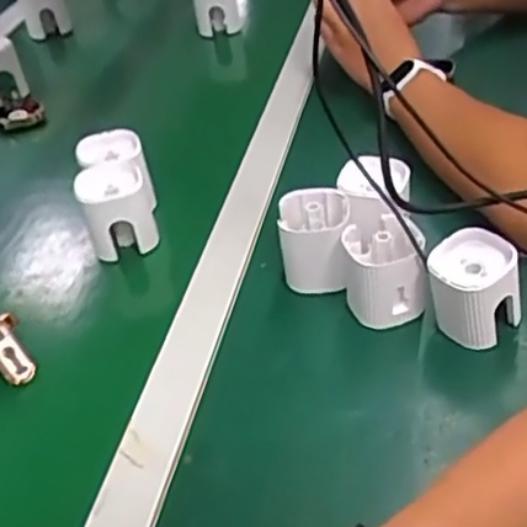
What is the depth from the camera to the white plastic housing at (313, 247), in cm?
59.4
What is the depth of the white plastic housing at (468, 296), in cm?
54.0
